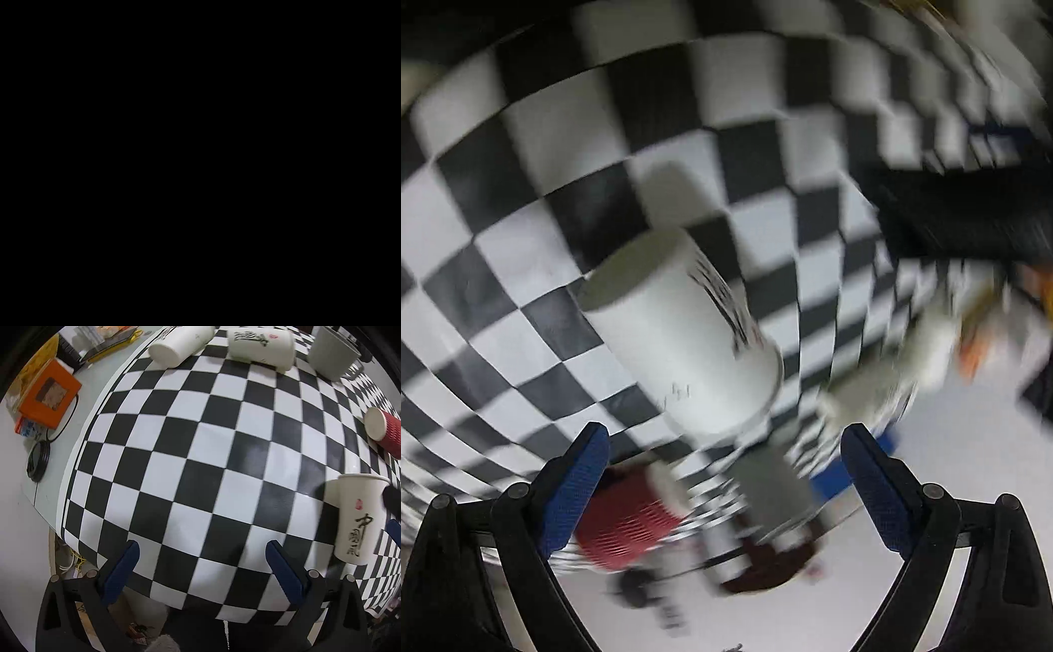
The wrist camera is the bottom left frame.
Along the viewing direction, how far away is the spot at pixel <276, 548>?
roughly 9.4 cm
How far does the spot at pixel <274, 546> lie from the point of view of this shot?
roughly 9.8 cm
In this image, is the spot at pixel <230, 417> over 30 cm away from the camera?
no
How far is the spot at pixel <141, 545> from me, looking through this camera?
roughly 14.1 cm
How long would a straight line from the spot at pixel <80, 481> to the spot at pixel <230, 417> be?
roughly 19.7 cm
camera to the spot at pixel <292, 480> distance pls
roughly 13.4 cm
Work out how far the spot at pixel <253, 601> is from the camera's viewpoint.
roughly 12.6 cm
